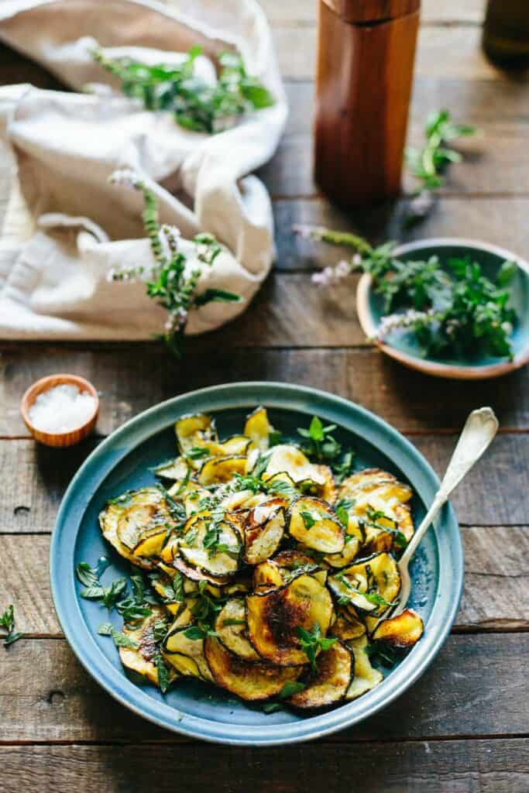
I'm trying to figure out if the wooden rim bowl near (59, 435) or the pile of zucchini chips near (264, 567) is closer to the camera. Which?
a) the wooden rim bowl
b) the pile of zucchini chips
b
The blue ceramic plate near (133, 471) to the pile of salt near (62, 409), how far?
a) 39 mm
b) 9 mm
c) 83 mm
d) 18 mm
c
Would the golden browned zucchini slice near (245, 673) be farther from the viewpoint than the pile of salt near (62, 409)?
a) Yes
b) No
b
Need depth of the blue ceramic plate near (133, 471) from the camera.
a) 960 mm
b) 207 mm
c) 445 mm
d) 2068 mm
a
What's the camera's distance to point (58, 458)?
a) 165 mm
b) 302 mm
c) 551 mm
d) 1007 mm
d
how far between the wooden rim bowl near (59, 435) and the golden browned zucchini slice near (245, 673)
a) 241 mm
b) 423 mm
a
Need depth of point (491, 473) from the camera.
a) 1004 mm
b) 542 mm
a
